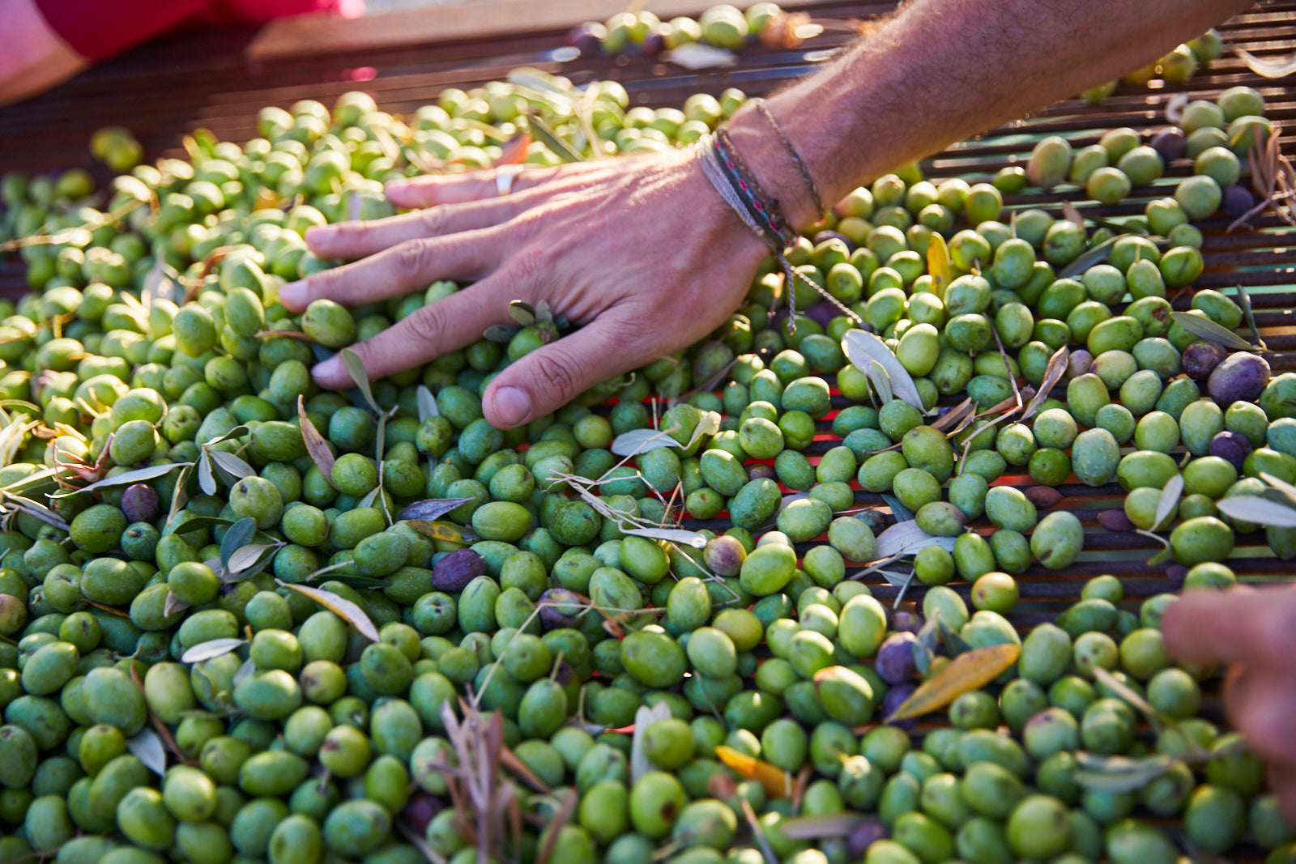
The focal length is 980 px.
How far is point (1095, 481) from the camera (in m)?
0.322
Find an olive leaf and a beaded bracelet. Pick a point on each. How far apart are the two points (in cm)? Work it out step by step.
Olive leaf: at (129, 478), depth ≈ 33.5 cm
Beaded bracelet: at (757, 213), depth ≈ 37.5 cm
Offset across the image ≈ 24.2 cm
Depth offset = 37.5 - 33.5 = 4.0 cm
Distance = sqrt(offset across the image^2 + depth offset^2) = sqrt(24.2^2 + 4.0^2) = 24.5 cm
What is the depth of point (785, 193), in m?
0.380
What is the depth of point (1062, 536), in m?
0.302
